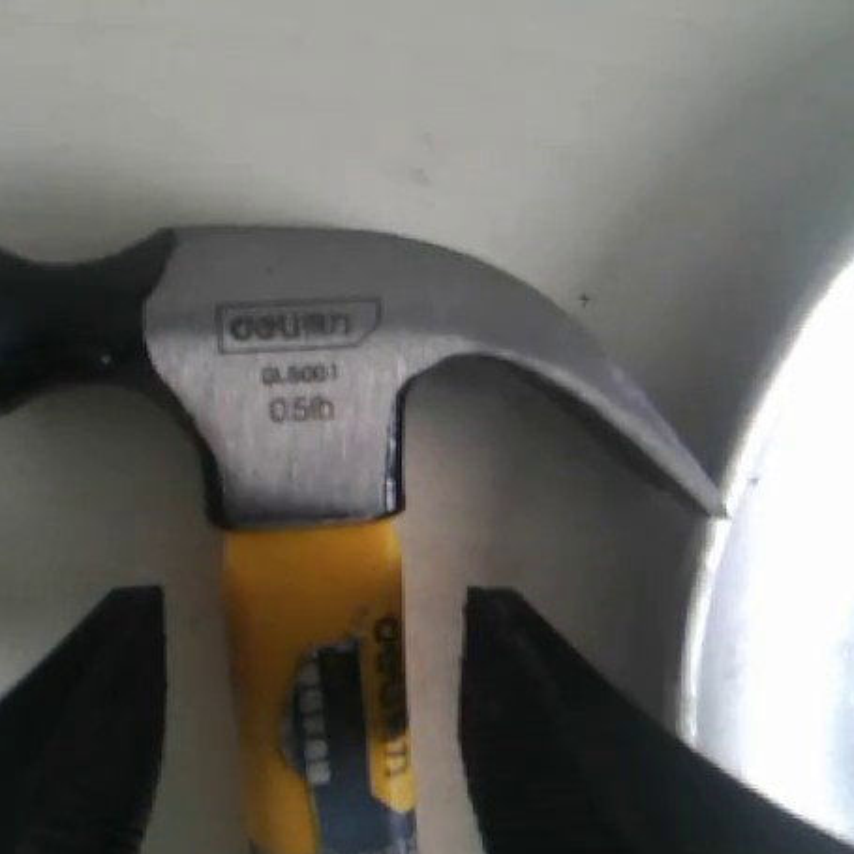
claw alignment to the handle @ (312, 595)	0.2 cm to the left and 0.6 cm up
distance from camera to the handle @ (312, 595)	12.1 cm
